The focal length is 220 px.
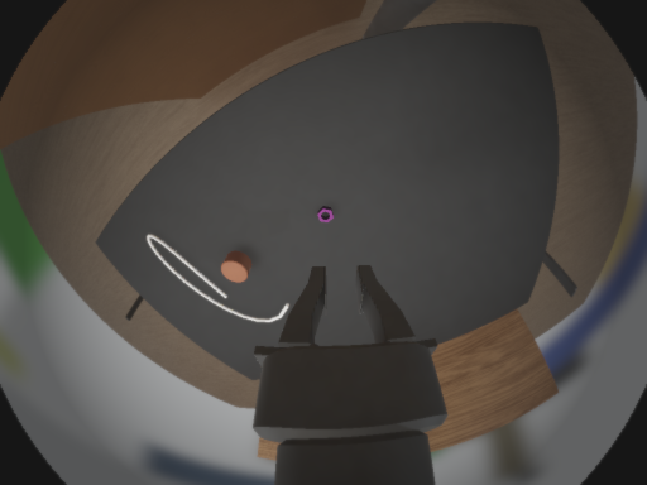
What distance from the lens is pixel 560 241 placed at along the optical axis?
1.303m

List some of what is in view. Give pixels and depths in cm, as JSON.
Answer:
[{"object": "nut", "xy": [325, 217], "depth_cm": 25.4}, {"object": "cylinder", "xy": [236, 267], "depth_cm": 27.3}]

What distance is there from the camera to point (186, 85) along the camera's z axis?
1.922 feet

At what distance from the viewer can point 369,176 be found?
0.749ft

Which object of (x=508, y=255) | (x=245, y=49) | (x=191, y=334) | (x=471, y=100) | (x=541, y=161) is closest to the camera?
(x=471, y=100)

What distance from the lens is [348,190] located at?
23.8 cm

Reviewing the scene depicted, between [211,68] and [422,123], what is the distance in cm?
86.5

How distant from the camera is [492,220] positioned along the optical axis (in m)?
0.254

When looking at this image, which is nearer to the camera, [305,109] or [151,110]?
[305,109]

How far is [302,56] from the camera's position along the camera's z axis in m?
0.744

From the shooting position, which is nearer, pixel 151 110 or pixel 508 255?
pixel 508 255

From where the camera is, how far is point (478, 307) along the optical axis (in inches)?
14.60

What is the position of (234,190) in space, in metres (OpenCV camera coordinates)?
(-0.104, -0.061, 0.237)

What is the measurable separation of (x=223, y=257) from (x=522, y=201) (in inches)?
18.10

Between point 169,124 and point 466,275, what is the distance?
4.677 ft

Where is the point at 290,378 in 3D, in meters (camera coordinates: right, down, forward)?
(-0.013, 0.055, 0.076)

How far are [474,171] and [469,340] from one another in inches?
20.10

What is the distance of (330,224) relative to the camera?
10.37 inches
